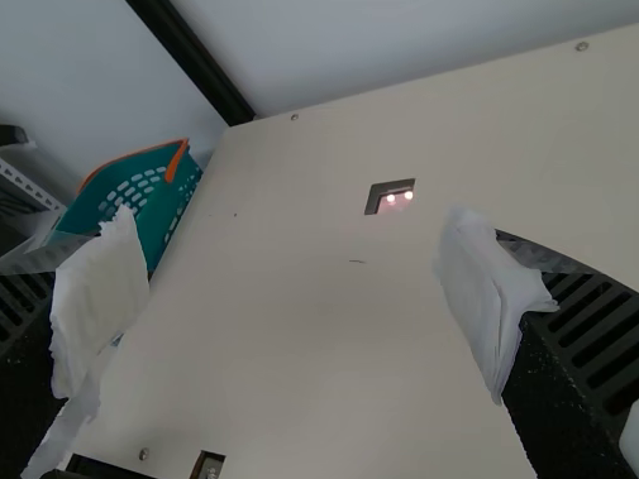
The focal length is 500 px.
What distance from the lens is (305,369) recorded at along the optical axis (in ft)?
1.787

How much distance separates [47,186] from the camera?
1.428 m

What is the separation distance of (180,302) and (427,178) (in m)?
0.388

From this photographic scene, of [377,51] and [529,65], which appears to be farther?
[377,51]

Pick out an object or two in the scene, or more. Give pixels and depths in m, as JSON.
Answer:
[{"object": "small lit scanner", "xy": [391, 197], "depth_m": 0.633}]

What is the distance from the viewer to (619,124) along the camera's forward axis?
0.528 meters

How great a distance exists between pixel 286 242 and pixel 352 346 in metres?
0.201

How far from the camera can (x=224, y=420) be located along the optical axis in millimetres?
559

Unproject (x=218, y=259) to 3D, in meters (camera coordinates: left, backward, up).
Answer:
(0.149, -0.732, -0.030)

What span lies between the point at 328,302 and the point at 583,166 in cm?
31.5

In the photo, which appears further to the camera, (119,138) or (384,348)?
(119,138)

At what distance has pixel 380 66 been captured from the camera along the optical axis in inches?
30.71

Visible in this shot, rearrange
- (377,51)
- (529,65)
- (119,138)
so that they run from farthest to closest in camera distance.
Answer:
(119,138) → (377,51) → (529,65)

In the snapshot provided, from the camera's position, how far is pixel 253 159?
0.836m

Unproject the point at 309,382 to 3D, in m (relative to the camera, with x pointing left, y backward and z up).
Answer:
(0.011, -0.534, -0.154)

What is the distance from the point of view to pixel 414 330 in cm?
50.8

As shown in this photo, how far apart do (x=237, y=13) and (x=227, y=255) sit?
14.79 inches

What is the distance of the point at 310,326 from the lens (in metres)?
0.577
